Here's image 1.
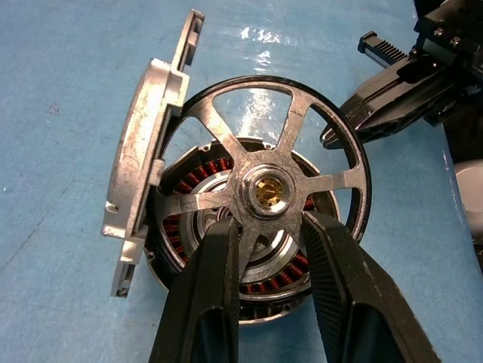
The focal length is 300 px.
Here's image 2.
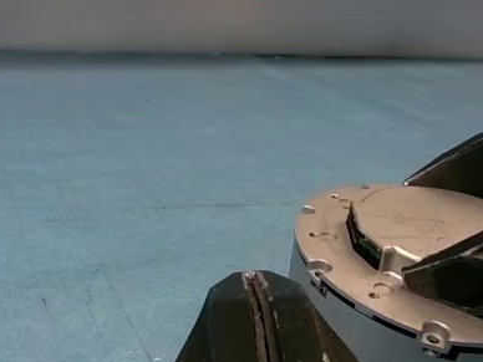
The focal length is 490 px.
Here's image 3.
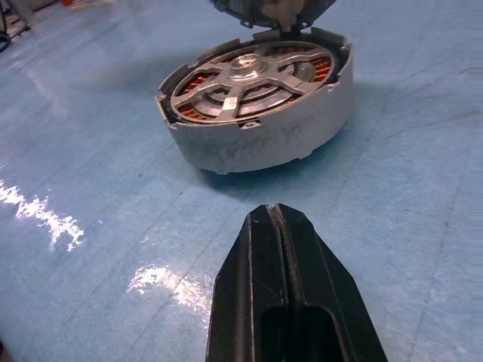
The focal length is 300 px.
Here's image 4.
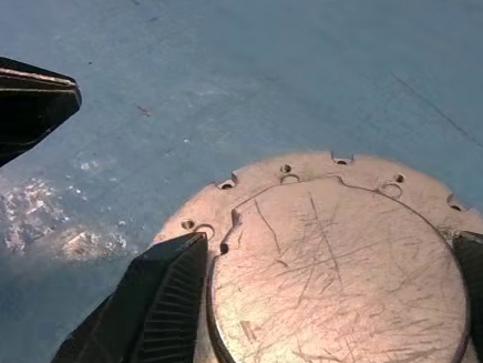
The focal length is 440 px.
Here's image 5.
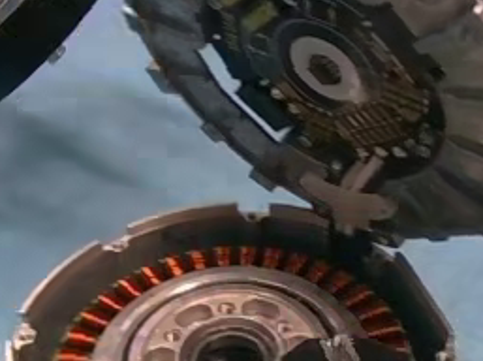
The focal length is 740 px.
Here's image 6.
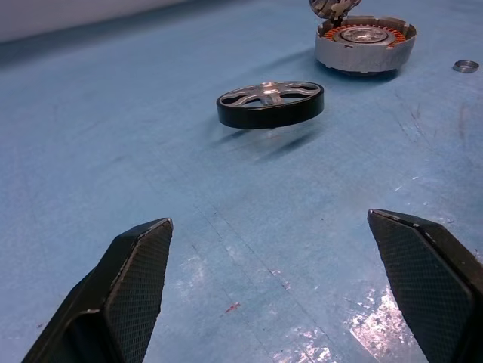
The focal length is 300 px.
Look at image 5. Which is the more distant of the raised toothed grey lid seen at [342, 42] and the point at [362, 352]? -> The farther one is the raised toothed grey lid seen at [342, 42].
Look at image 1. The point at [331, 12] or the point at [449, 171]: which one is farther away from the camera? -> The point at [331, 12], I'd say.
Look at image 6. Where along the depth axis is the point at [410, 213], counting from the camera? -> Roughly 18.2 centimeters.
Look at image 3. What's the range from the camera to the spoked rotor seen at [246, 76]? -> About 14.6 centimeters from the camera.
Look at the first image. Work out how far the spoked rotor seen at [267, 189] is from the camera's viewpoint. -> 10.3 centimeters.
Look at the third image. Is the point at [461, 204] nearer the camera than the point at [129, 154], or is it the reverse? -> The nearer one is the point at [461, 204].
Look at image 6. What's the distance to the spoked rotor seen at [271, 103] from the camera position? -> Around 22.4 centimeters.
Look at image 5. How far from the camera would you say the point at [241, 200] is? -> The depth is 24.8 centimeters.
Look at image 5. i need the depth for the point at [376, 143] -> Somewhere near 15.7 centimeters.
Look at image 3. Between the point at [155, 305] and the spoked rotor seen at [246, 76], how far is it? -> I get 11.0 centimeters.
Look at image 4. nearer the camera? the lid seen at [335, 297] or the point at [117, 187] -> The lid seen at [335, 297] is nearer.
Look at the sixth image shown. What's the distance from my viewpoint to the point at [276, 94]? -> 22.1 centimeters.
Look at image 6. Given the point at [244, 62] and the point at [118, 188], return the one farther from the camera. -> The farther one is the point at [244, 62].
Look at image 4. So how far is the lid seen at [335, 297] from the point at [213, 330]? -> Estimated: 2.6 centimeters.
